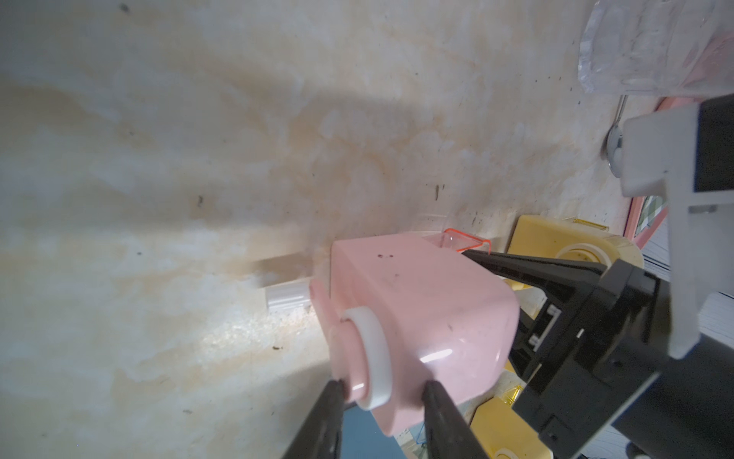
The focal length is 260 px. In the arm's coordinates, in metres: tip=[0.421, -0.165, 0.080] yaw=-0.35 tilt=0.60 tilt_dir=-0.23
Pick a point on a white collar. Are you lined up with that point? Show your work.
White collar: pixel (369, 358)
Spot straight below the gripper: (372, 382)
Offset right in the picture ≈ -0.003 m
Offset up in the picture ≈ 0.016 m
Picture right, in the arm's axes = (cos(yaw), sin(yaw)) = (cos(-0.35), sin(-0.35)) = (0.939, -0.343)
Picture up, in the arm's axes = (-sin(yaw), cos(yaw)) = (0.343, 0.939)
Move = offset right × picture right + offset up × picture up = -0.003 × (0.939, -0.343) + 0.016 × (0.343, 0.939) = (0.003, 0.016) m
Target = tip + move = (0.421, -0.165) + (0.003, 0.016) = (0.424, -0.149) m
Length of the move = √(0.003² + 0.016²) = 0.016 m
Lined up (within 0.02 m)? 0.016 < 0.02, so yes
